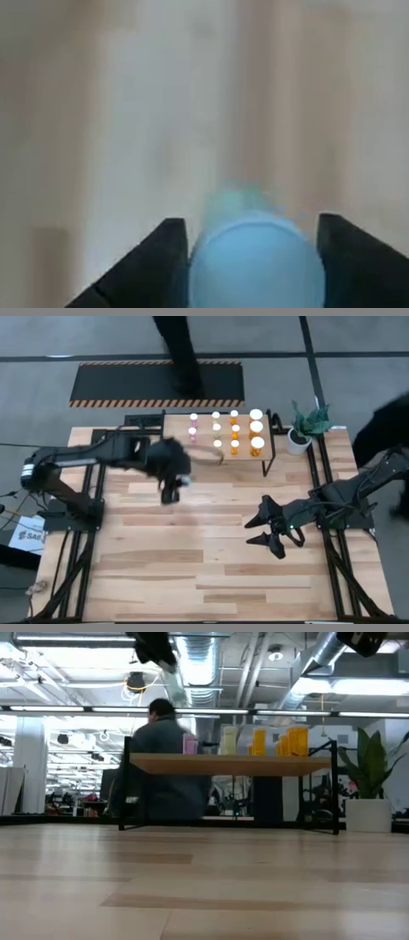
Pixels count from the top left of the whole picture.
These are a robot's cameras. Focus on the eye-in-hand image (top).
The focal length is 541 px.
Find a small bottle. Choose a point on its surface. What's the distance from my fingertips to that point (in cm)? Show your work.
Where the fingertips would meet: pixel (248, 245), depth ≈ 11.0 cm
Small bottle: pixel (253, 282), depth ≈ 9.3 cm
Forward = object depth − fingertip depth = 9.3 − 11.0 = -1.7 cm
Right of the fingertips ≈ -0.1 cm
Down from the fingertips ≈ 0.4 cm
Total distance = √(forward² + right² + down²) = √((-1.7)² + (-0.1)² + 0.4²) = 1.7 cm
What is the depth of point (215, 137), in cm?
37.2
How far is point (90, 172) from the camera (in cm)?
37.1
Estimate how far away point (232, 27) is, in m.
0.39
